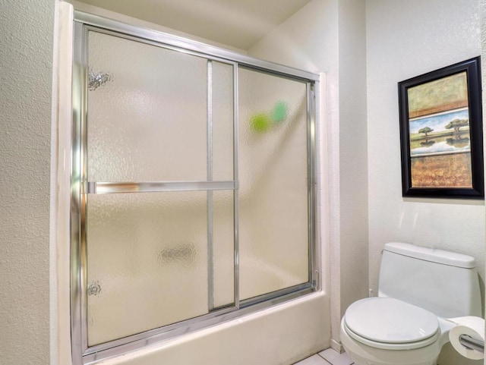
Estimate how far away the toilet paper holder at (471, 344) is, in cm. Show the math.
Edges: (458, 338), (484, 347)
Physical size ≈ 10.3 cm
Size in the image = √((484 − 458)² + (347 − 338)²) = 28 px
Focal length ≈ 250 px
Depth = focal length × physical size / size in the image = 250 × 10.3 / 28 = 92.0 cm
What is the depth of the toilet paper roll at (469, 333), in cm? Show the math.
Edges: (467, 316), (468, 359)
Physical size ≈ 16.8 cm
Size in the image = √((468 − 467)² + (359 − 316)²) = 43 px
Depth = focal length × physical size / size in the image = 250 × 16.8 / 43 = 97.7 cm
